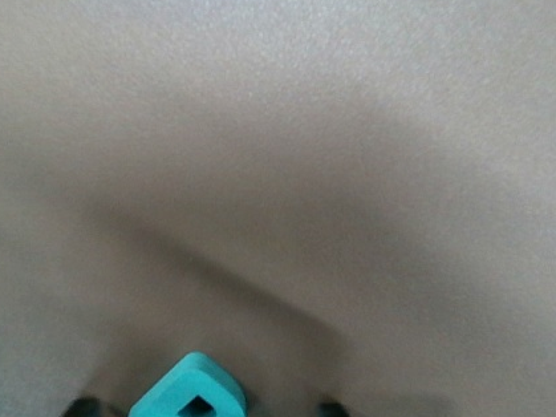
lens-to-pixel (339, 0) distance - 11.8 cm
closer one (pixel (524, 332), pixel (270, 51)) - Pixel (270, 51)
distance from camera to pixel (43, 404) - 14.2 cm
pixel (137, 250) distance from pixel (339, 0) - 7.7 cm
lens-to-pixel (495, 239) distance - 13.4 cm
lens-to-pixel (137, 250) distance - 13.1 cm
pixel (402, 45) camera distance - 12.1 cm
